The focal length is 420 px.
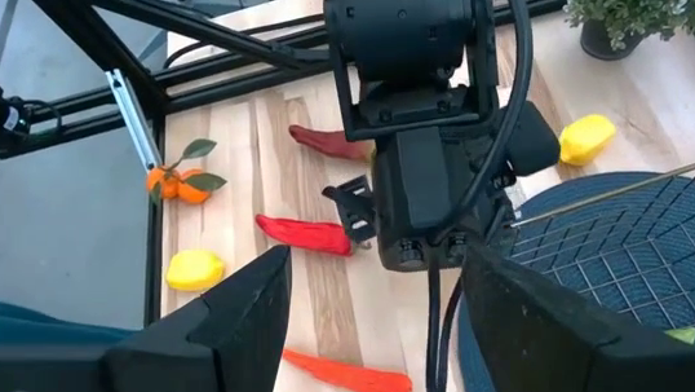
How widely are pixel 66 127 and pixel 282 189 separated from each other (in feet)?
1.248

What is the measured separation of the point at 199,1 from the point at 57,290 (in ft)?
4.469

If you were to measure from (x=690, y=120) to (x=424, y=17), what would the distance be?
0.463m

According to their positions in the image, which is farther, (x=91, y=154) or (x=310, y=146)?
(x=91, y=154)

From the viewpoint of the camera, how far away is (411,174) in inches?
8.71

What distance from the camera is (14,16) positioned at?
2348 millimetres

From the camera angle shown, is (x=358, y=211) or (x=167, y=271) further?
(x=167, y=271)

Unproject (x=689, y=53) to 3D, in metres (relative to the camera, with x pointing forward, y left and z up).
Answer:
(0.522, -0.425, 0.177)

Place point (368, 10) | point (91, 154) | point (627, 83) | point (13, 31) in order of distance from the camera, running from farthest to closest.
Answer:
point (13, 31)
point (91, 154)
point (627, 83)
point (368, 10)

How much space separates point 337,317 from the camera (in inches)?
18.33

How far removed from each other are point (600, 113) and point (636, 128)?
1.67 inches

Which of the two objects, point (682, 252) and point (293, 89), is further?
point (293, 89)

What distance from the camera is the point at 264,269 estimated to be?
88 mm

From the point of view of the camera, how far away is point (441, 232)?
21.8 centimetres

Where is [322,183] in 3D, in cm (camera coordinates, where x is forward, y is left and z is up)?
(53.8, 3.3, 1.7)

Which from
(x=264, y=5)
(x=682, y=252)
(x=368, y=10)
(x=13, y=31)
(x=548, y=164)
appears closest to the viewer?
(x=368, y=10)

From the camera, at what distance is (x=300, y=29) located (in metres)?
0.652

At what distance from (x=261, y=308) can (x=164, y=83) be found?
650 millimetres

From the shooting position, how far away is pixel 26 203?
178.4 centimetres

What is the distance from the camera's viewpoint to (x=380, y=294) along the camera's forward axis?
1.536 feet

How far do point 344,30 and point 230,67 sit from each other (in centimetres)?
48.5

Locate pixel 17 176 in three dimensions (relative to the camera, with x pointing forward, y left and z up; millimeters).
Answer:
(1859, 1503, 88)

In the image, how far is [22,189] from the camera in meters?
1.823
